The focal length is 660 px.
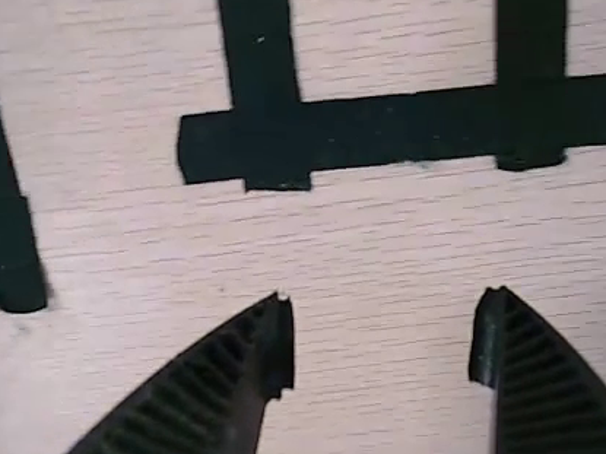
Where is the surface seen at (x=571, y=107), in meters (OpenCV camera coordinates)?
(0.071, -0.031, 0.172)

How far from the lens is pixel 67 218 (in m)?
0.18

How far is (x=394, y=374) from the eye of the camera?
19.5cm

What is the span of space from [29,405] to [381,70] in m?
0.14

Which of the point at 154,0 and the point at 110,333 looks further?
the point at 110,333

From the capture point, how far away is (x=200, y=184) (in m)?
0.18

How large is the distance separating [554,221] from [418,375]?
5.9 cm

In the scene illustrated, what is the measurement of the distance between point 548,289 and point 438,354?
0.04 meters

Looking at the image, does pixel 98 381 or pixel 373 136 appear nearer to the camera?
pixel 373 136

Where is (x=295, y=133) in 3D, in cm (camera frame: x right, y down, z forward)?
(-0.2, -2.5, 17.4)

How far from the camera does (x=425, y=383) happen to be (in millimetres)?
196

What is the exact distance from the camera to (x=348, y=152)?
175 mm

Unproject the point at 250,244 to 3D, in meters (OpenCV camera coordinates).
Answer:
(-0.015, 0.005, 0.184)

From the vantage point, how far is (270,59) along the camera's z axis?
0.17m

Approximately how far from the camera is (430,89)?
0.17 m

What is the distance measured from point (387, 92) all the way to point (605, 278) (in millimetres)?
82

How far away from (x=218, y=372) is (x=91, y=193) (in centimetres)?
9.1

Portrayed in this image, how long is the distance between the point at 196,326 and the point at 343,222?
0.05 m

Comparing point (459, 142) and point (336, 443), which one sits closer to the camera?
point (459, 142)

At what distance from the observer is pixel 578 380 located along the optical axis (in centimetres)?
10.1

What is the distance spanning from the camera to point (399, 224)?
0.18 m
